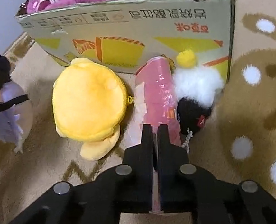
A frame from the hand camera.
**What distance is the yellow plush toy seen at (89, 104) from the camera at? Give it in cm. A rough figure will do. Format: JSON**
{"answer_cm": 19}

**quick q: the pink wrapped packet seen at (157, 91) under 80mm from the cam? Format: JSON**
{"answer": false}

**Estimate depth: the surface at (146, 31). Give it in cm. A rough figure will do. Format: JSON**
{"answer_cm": 15}

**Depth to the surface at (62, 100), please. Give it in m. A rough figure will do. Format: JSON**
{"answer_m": 0.19}

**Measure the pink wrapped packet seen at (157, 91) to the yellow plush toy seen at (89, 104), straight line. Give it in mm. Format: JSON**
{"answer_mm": 66}

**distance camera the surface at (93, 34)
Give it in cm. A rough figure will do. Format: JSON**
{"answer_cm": 18}

